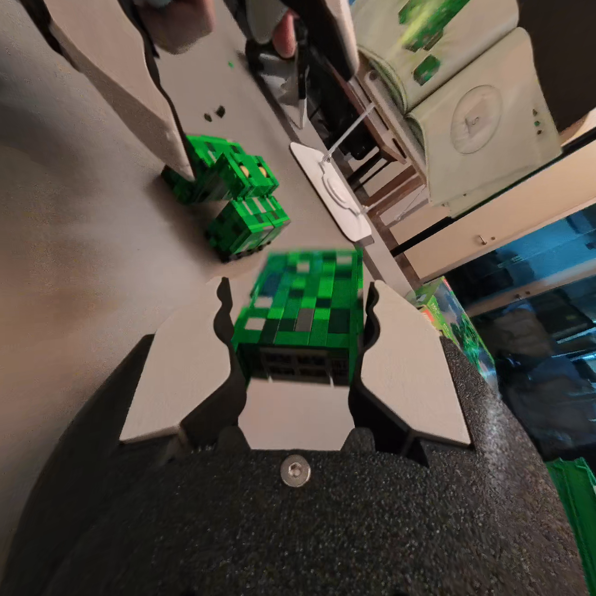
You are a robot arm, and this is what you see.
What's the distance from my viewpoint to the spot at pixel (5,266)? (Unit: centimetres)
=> About 13.0 cm.
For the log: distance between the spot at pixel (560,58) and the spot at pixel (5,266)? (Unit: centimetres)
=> About 66.0 cm.
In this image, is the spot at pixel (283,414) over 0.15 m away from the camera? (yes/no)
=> Yes.
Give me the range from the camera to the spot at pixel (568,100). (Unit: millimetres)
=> About 372 mm.
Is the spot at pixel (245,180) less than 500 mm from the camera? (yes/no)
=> Yes.
